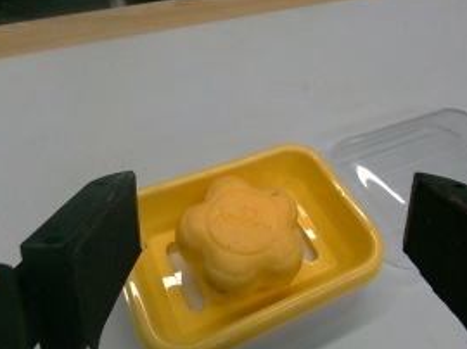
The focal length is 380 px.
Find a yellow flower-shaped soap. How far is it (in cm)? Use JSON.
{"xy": [237, 241], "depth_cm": 17.6}
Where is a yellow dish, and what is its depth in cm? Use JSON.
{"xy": [192, 327], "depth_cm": 18.9}
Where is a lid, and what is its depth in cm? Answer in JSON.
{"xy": [440, 144], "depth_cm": 29.6}
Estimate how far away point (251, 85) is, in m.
0.321
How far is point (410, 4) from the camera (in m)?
0.438
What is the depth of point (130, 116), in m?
0.287
